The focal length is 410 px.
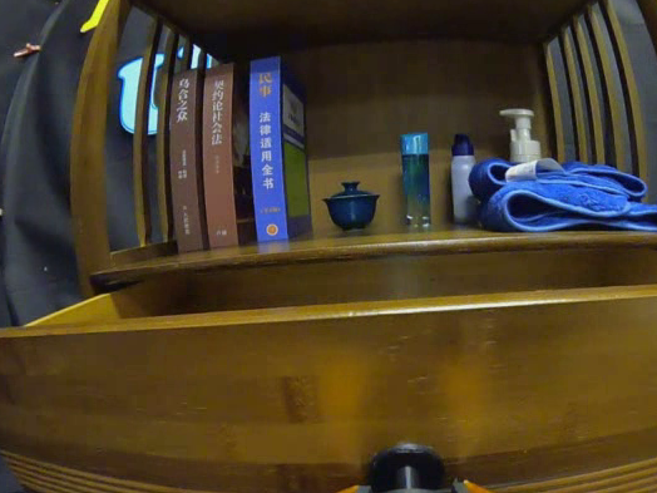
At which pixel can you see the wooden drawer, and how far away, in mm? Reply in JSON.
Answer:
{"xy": [408, 380], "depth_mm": 124}

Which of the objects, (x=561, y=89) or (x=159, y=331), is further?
(x=561, y=89)

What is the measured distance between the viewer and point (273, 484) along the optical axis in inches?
5.26

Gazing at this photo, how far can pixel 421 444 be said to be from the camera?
0.124 meters

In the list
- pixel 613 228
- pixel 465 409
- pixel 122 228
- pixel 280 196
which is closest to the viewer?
pixel 465 409

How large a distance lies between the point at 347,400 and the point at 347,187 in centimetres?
48.2

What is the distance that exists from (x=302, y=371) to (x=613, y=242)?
0.926 ft

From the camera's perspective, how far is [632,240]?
27.1cm

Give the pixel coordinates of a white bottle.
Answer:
(460, 180)

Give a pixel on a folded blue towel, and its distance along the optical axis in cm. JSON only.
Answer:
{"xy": [577, 198], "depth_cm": 31.6}

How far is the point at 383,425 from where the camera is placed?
0.126m

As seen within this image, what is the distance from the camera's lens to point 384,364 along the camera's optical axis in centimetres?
12.5

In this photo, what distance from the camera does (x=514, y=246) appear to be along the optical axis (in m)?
0.290

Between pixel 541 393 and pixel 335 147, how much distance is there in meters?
0.622

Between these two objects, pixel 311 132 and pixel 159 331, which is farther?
pixel 311 132

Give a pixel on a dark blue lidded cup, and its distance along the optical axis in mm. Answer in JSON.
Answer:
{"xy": [350, 207], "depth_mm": 569}

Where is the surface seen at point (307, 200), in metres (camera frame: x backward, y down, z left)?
(-0.674, -0.088, 0.036)

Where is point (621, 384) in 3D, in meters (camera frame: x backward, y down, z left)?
(-0.112, 0.054, -0.104)

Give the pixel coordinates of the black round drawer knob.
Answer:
[408,471]

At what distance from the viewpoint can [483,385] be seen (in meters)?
0.120

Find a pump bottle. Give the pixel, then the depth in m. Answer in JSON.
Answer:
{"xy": [522, 136], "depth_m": 0.538}

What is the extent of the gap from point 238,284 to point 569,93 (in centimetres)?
55.8

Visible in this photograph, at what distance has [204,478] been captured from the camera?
13.9cm
